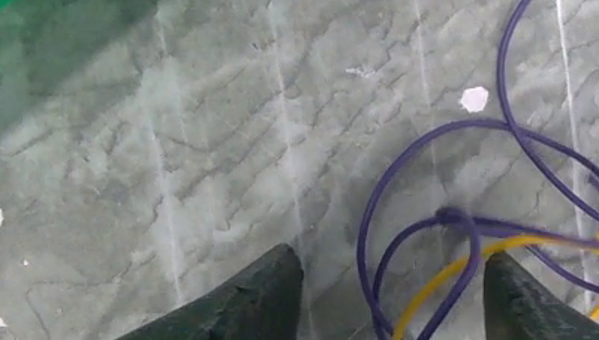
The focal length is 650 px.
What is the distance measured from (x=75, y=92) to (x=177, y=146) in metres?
0.023

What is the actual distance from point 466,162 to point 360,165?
0.091 ft

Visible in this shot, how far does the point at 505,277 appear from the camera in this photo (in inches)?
4.54

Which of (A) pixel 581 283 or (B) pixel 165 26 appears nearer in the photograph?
(B) pixel 165 26

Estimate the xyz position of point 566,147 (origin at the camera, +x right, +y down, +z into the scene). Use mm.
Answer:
(71, -6, 164)

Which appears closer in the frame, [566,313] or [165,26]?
[566,313]

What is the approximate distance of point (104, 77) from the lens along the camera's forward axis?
145mm

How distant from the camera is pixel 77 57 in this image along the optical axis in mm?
144

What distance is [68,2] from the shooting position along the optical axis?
14.2cm

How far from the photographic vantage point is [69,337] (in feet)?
0.492

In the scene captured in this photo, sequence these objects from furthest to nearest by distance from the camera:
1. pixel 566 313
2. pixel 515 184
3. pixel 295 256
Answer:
1. pixel 515 184
2. pixel 295 256
3. pixel 566 313

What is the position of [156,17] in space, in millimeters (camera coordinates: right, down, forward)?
(-29, -32, 145)

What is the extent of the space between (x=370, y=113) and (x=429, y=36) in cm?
2.3

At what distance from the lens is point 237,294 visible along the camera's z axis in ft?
0.372

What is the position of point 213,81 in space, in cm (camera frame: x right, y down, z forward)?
(-1.8, -1.9, 14.8)

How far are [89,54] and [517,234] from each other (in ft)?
0.361

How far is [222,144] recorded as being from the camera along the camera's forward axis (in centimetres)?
15.0

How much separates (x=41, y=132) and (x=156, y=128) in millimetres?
22

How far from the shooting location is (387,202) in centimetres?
15.8

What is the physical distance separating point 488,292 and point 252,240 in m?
0.056

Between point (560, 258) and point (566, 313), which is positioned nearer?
point (566, 313)

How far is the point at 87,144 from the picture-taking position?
0.479 ft

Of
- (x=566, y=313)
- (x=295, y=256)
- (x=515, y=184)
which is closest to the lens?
(x=566, y=313)
